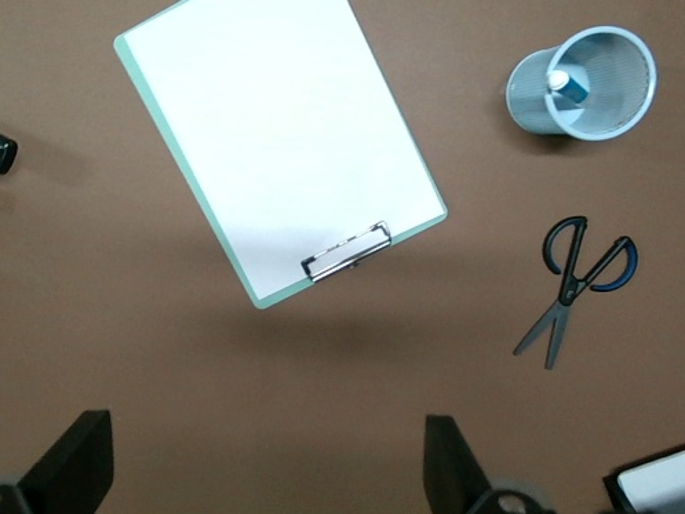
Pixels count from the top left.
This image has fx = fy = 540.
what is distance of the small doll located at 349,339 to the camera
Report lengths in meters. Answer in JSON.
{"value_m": null}
